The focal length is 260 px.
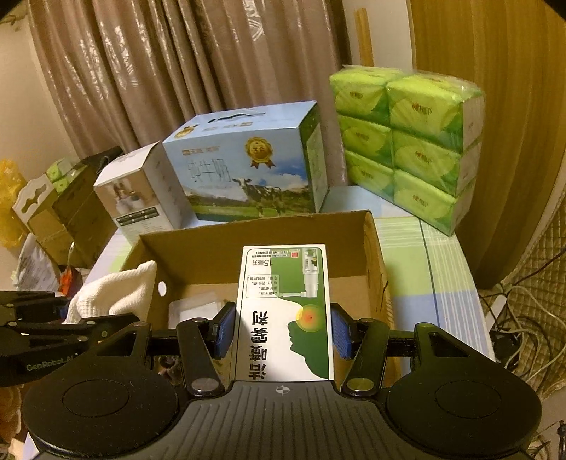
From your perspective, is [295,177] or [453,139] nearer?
[453,139]

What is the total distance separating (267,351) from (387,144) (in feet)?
1.34

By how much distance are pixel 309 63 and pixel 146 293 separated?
125.2 centimetres

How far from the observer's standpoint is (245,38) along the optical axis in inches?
36.99

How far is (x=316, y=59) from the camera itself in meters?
1.01

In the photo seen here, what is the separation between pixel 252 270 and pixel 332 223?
0.19 metres

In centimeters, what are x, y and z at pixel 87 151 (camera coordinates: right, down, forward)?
(-138.0, -65.7, 142.5)

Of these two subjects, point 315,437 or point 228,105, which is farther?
point 228,105

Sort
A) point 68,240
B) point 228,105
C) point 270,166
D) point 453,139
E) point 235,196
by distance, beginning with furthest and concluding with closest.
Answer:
point 228,105
point 68,240
point 235,196
point 270,166
point 453,139

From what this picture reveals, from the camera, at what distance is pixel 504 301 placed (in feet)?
1.56

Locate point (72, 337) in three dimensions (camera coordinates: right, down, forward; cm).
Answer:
(-13.0, 5.7, 11.8)

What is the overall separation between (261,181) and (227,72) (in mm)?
974

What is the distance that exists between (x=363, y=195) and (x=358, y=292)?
0.778 feet

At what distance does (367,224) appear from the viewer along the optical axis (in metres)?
0.30

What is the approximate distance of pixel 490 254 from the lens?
25.46 inches

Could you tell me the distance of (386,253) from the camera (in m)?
0.41

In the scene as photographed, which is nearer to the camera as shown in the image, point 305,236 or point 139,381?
point 139,381

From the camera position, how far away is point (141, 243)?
1.186ft

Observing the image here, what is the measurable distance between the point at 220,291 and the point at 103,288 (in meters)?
0.26

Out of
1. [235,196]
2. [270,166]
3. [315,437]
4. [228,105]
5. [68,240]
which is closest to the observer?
[315,437]

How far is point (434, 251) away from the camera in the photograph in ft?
1.28

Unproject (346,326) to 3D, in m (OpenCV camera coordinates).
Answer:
(0.026, 0.033, 0.103)

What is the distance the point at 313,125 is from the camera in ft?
1.31
